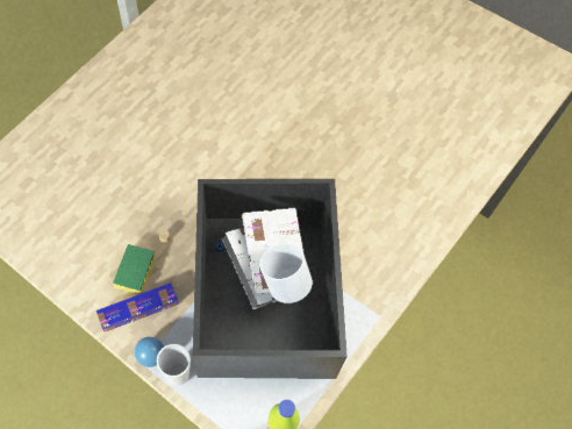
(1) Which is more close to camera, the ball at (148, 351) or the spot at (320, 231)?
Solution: the ball at (148, 351)
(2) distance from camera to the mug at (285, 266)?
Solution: 1.50 meters
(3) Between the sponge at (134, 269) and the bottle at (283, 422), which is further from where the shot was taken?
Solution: the sponge
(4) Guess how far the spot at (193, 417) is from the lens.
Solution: 1.45 meters
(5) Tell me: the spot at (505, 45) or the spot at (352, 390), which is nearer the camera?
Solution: the spot at (505, 45)
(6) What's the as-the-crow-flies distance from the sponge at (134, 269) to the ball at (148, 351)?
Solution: 0.21 meters
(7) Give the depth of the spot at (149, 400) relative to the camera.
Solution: 2.31 meters
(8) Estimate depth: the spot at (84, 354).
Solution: 2.37 meters
